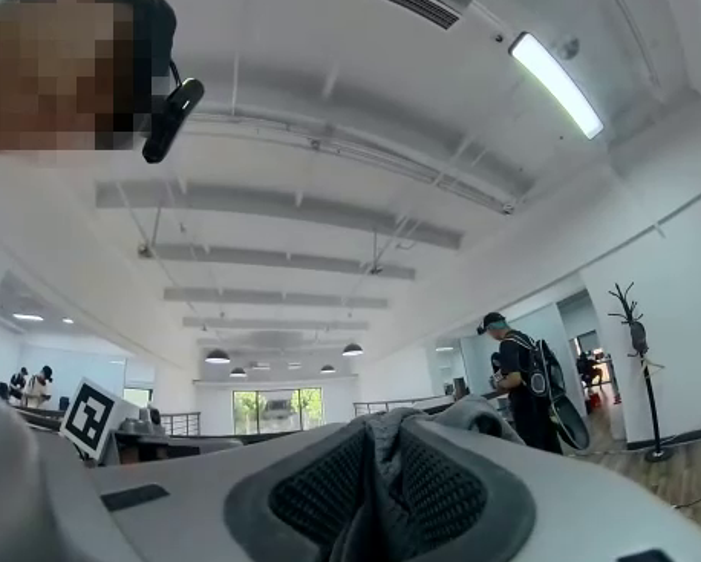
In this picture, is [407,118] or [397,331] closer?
[407,118]

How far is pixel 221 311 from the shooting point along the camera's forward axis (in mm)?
5758

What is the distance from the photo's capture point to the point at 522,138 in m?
2.036

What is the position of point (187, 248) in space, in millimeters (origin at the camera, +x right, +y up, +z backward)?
(-2962, 628, -3852)

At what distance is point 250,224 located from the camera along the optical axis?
3.512 metres

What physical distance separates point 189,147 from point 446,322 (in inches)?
190.55

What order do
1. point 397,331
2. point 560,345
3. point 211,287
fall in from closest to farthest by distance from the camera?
1. point 560,345
2. point 211,287
3. point 397,331

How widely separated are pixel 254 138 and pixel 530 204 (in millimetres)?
3582

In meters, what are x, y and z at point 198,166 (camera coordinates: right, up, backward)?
(-1.780, 1.348, -2.379)

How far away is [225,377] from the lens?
267.98 inches

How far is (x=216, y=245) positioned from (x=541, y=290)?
17.044 feet

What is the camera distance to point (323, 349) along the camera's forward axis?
7653 mm

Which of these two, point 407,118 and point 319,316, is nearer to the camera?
point 407,118

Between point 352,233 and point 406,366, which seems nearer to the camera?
point 352,233

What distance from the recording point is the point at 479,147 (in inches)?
88.46

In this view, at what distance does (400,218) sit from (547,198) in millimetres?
2184

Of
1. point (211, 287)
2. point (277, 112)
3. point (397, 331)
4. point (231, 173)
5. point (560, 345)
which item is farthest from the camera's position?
point (397, 331)

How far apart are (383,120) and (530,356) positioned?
248.5 cm

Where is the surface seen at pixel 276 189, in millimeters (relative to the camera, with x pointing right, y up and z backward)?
(-966, 1187, -2905)

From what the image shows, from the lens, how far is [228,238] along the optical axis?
3753mm

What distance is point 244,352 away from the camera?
283.93 inches

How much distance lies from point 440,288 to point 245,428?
6.900 m

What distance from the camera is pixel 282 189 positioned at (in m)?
2.919
